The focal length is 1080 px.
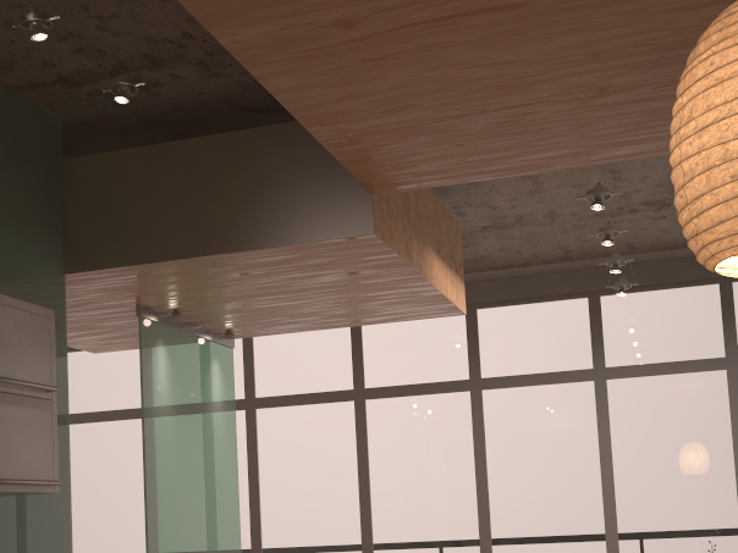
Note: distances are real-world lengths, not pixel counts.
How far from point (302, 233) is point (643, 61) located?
6.03ft

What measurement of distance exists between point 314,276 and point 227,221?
0.69 meters

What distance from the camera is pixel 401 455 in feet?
29.8

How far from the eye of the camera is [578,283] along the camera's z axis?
29.3 feet

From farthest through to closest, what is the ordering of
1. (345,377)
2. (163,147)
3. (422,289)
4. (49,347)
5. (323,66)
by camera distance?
(345,377) > (422,289) > (163,147) > (49,347) > (323,66)

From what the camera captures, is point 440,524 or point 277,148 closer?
point 277,148

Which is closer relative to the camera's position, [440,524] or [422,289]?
[422,289]

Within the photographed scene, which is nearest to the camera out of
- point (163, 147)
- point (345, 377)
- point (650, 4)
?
point (650, 4)

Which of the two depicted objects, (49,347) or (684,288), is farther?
(684,288)

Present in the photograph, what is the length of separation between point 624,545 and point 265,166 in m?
4.98

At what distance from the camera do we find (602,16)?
3294 millimetres

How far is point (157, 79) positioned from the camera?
5.03 meters

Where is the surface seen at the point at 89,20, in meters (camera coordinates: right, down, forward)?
(-1.11, -1.01, 4.44)

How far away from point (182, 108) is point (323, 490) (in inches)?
185

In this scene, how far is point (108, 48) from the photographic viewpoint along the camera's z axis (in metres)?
4.69

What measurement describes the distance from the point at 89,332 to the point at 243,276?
173cm

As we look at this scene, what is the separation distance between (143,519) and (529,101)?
6.91 meters

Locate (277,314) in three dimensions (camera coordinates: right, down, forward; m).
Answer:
(-0.55, 0.23, 6.51)

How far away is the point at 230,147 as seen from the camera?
513 centimetres

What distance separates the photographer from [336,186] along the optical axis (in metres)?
4.94

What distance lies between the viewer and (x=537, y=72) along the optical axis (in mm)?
3663

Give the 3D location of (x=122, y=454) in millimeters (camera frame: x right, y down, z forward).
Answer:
(-2282, 1643, 9816)

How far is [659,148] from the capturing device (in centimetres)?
448
